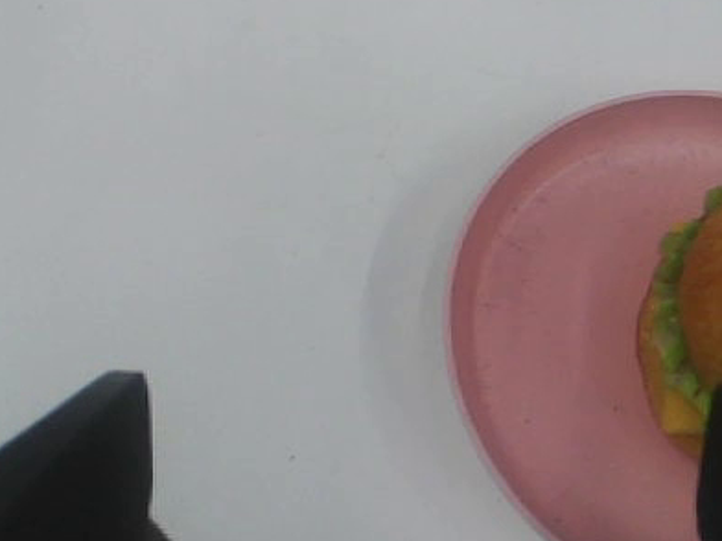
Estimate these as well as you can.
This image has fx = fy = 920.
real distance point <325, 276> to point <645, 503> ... 15.7 centimeters
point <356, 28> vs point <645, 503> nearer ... Point <645, 503>
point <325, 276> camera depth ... 39.7 centimeters
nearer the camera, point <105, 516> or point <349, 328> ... Point <105, 516>
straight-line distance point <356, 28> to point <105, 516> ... 37.1 centimeters
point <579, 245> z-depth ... 38.0 centimeters
